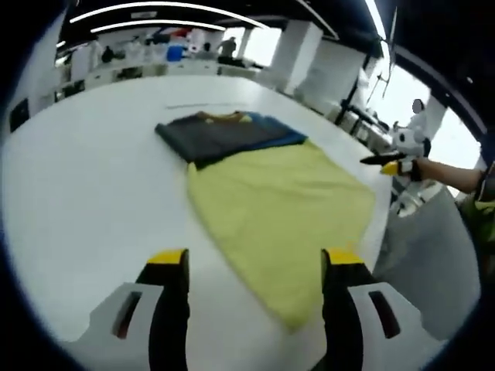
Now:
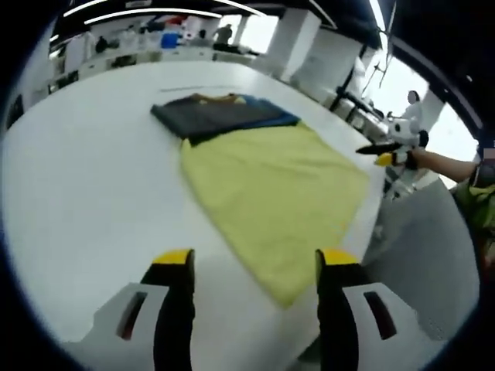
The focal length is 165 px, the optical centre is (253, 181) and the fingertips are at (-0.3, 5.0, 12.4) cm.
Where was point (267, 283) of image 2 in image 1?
[274, 309]
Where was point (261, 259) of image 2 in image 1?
[267, 286]
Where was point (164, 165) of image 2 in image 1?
[169, 189]
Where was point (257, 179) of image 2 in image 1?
[265, 205]
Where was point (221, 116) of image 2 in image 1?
[227, 136]
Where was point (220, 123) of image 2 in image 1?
[226, 144]
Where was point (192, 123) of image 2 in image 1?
[198, 144]
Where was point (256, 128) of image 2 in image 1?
[262, 149]
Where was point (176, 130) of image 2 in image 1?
[181, 151]
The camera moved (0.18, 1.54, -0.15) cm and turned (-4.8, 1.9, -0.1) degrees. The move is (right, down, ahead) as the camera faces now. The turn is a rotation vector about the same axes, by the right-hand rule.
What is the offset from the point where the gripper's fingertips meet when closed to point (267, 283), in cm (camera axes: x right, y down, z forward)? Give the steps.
In image 1: (274, 309)
Lens distortion: too large to triangulate
Depth by eye ≈ 13.5 cm
Right of the camera ≈ 1.3 cm
Down from the camera ≈ 9.7 cm
Offset = (right, down, depth) − fingertips = (1.3, 9.7, 13.5) − (-0.3, 5.0, 12.4) = (1.6, 4.7, 1.1) cm
Between the fingers? no
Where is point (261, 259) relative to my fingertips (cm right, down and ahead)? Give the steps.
In image 1: (267, 286)
Lens distortion: too large to triangulate
Depth by eye ≈ 15.1 cm
Right of the camera ≈ 0.7 cm
Down from the camera ≈ 7.8 cm
Offset = (right, down, depth) − fingertips = (0.7, 7.8, 15.1) − (-0.3, 5.0, 12.4) = (1.0, 2.8, 2.7) cm
Between the fingers? no
